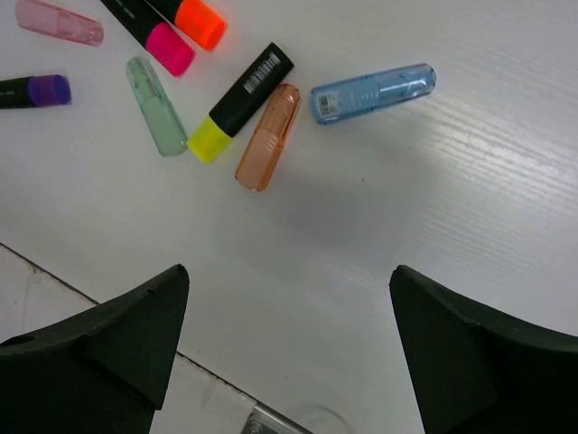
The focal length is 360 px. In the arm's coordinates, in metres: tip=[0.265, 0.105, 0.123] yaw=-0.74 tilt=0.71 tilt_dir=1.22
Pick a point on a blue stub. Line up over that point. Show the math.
Blue stub: at (373, 93)
Where the gripper would land: (345, 213)
Error right in the picture ≈ 0.020 m
Error up in the picture ≈ 0.087 m
Picture right, in the arm's axes = (cos(yaw), sin(yaw)) = (cos(-0.74), sin(-0.74)) = (0.738, -0.674)
Picture up, in the arm's axes = (-sin(yaw), cos(yaw)) = (0.674, 0.738)
Move = error right × picture right + error up × picture up = 0.020 × (0.738, -0.674) + 0.087 × (0.674, 0.738) = (0.073, 0.051) m
New position = tip + move = (0.265, 0.105) + (0.073, 0.051) = (0.338, 0.156) m
Distance to move = √(0.073² + 0.051²) = 0.089 m
Lined up already (within 0.02 m)? 0.089 ≥ 0.02, so no
